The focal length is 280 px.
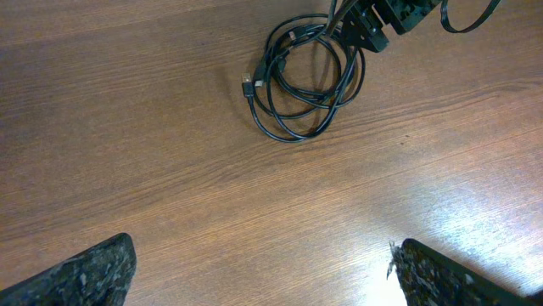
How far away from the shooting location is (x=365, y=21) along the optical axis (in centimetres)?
31.4

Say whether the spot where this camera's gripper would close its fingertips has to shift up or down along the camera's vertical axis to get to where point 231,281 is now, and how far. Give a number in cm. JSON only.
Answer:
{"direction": "down", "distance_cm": 13.8}

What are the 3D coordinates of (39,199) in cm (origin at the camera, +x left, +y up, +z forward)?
(30.5, -6.0, 35.8)

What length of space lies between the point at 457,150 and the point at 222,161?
378 millimetres

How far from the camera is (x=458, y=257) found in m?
0.412

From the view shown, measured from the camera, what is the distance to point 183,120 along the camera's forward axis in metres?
0.401

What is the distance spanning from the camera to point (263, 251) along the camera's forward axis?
1.247 feet

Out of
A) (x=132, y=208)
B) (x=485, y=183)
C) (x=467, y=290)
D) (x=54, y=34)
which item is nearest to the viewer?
(x=467, y=290)

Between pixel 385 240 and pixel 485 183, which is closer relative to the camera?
pixel 385 240

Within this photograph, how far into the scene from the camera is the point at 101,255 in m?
0.075

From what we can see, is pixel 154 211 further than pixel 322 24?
No

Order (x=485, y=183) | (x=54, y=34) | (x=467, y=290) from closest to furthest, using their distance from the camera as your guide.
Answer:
(x=467, y=290) < (x=54, y=34) < (x=485, y=183)

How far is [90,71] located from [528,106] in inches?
28.34

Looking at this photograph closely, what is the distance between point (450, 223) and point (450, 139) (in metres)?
0.133

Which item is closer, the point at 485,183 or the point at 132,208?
the point at 132,208

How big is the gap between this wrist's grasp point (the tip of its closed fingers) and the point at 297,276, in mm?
317

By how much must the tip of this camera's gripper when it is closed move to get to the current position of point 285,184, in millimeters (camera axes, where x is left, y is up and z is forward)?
(-20, -12, 306)

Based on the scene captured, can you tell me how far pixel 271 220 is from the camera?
0.389 m

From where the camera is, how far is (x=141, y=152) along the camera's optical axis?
1.262 ft

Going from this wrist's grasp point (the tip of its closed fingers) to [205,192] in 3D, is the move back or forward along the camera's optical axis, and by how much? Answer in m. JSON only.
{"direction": "forward", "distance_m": 0.290}

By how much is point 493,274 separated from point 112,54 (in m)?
0.661

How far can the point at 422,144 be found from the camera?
440 mm

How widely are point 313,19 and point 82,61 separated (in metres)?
0.362

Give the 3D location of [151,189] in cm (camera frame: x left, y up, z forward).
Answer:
(16.5, -5.0, 37.7)

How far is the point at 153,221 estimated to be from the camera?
37.0 cm

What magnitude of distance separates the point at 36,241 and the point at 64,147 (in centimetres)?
12.4

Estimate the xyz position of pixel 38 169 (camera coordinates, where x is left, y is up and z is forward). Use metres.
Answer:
(0.312, -0.022, 0.365)
